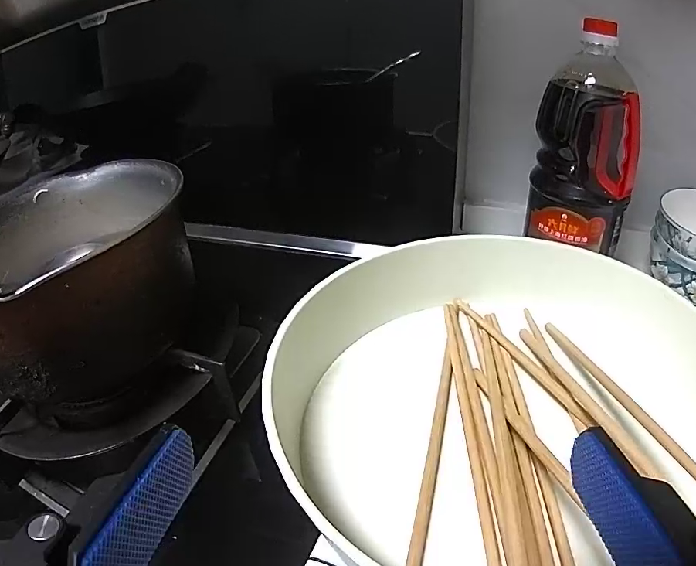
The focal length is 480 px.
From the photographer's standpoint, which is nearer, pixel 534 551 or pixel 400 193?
pixel 534 551

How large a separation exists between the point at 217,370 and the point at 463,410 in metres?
0.152

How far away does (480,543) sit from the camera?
20.7cm

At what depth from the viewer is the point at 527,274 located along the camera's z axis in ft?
1.173

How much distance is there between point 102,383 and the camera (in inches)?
9.81

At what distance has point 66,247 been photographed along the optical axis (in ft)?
1.167

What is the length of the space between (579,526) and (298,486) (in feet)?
0.497

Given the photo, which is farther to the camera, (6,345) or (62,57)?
(62,57)

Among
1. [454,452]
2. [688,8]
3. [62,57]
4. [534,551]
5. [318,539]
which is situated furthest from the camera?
[62,57]

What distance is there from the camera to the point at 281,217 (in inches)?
20.75

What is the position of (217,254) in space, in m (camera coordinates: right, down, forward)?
(-0.149, -0.032, 0.528)

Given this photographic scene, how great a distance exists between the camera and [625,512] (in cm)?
7.6

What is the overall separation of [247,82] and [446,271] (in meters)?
0.285

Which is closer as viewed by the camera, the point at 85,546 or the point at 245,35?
the point at 85,546

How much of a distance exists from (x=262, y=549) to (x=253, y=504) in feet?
0.101

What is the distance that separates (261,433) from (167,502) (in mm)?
211

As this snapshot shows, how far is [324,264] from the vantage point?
1.626 ft

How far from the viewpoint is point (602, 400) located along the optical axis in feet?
0.923

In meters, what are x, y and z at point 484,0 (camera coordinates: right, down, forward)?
(0.134, -0.290, 0.407)

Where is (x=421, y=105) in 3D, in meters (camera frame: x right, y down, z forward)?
(0.065, -0.163, 0.409)

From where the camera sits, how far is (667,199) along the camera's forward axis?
0.394 metres

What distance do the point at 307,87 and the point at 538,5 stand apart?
250 mm

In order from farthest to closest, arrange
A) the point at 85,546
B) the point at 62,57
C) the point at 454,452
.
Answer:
the point at 62,57
the point at 454,452
the point at 85,546
